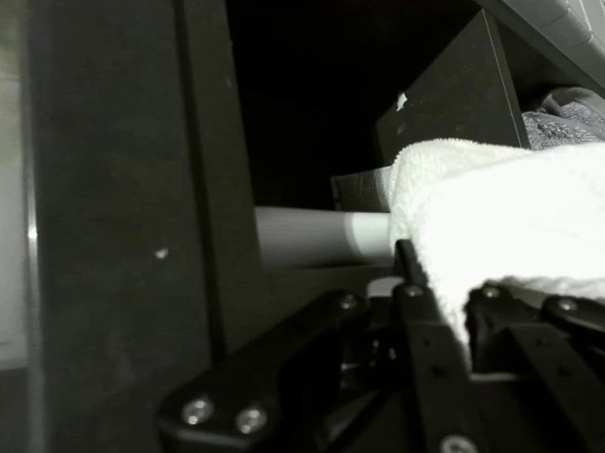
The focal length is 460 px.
I'm trying to tell which is farther from the camera, the nubbly grey towel at (575, 119) or the smooth pale cylinder at (317, 237). Format: JSON
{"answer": "nubbly grey towel"}
Say the depth of point (135, 426). Give it in meters. Format: JSON
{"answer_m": 0.098}
How far is the nubbly grey towel at (575, 119) from point (52, 180)? Give it in meters. Format: JSON
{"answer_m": 0.521}
